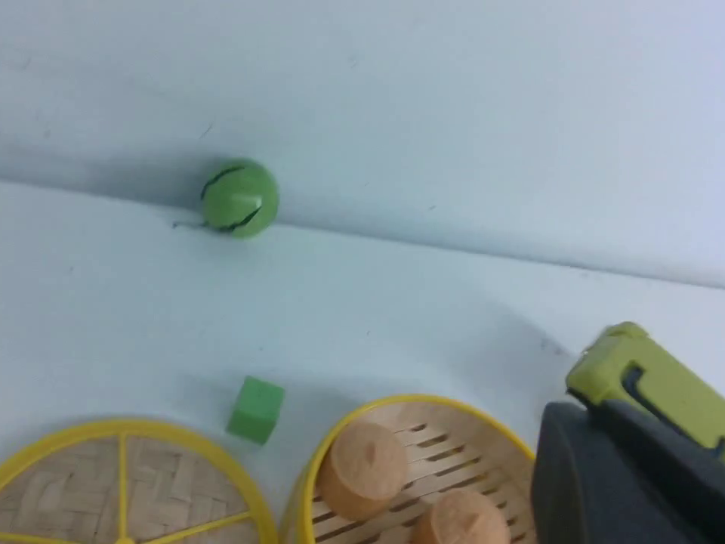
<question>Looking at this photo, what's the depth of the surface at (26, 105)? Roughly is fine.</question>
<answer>About 26 in</answer>
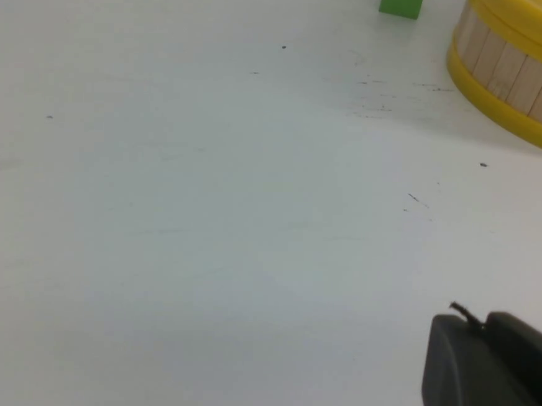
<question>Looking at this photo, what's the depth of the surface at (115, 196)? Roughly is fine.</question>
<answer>About 12 in</answer>
